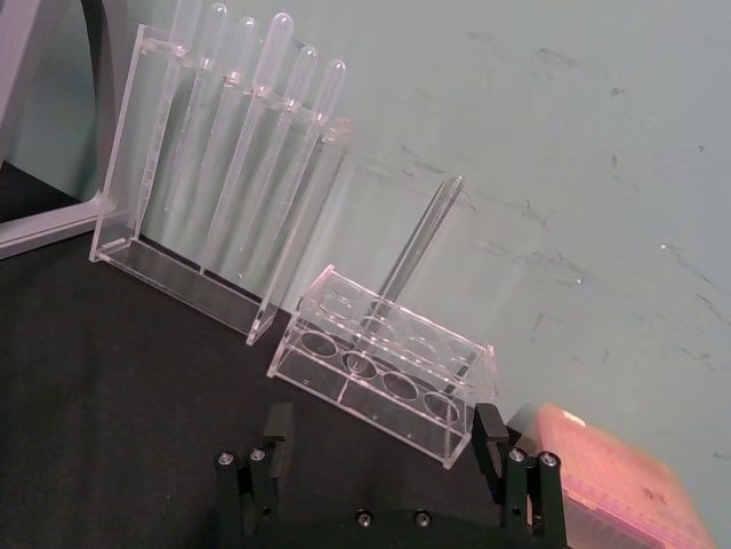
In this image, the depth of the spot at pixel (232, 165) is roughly 388 millimeters.
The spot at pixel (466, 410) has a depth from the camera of 388 millimeters.
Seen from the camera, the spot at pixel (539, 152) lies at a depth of 334 millimeters.
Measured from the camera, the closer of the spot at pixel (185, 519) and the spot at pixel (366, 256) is the spot at pixel (185, 519).
